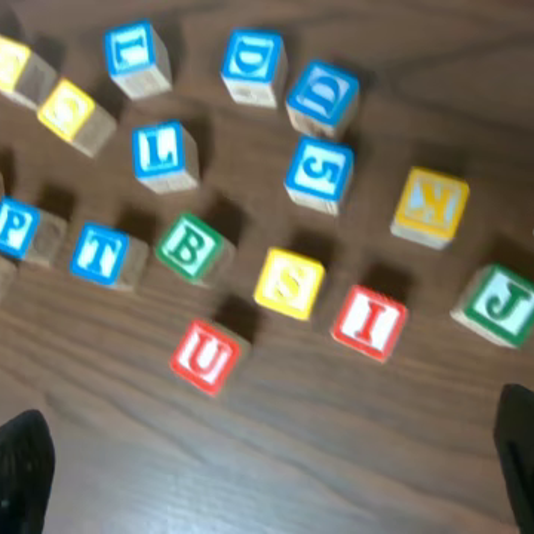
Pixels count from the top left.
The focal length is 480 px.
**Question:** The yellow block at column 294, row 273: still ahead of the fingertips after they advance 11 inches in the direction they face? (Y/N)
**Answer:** N.

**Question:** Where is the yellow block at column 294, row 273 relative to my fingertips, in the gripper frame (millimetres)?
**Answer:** Right: 18 millimetres, down: 38 millimetres, forward: 156 millimetres.

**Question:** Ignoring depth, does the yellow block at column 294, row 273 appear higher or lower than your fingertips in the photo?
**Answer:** Higher.

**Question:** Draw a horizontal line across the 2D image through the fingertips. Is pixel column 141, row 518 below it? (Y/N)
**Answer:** Y.

